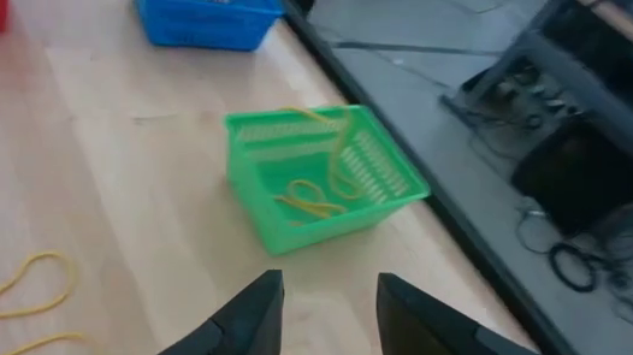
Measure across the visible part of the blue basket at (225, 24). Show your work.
True span ≈ 13.4 cm
Edges: (143, 25), (271, 25)
Span in the image = 271 - 143 = 128 px
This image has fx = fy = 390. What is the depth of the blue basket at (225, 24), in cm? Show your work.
Depth = focal length * true span / span in the image = 390 * 13.4 / 128 = 40.8 cm
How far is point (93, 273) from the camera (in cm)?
25.0
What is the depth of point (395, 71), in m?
2.525
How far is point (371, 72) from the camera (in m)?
2.395
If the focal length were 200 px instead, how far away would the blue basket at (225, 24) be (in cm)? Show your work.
Depth = focal length * true span / span in the image = 200 * 13.4 / 128 = 20.9 cm
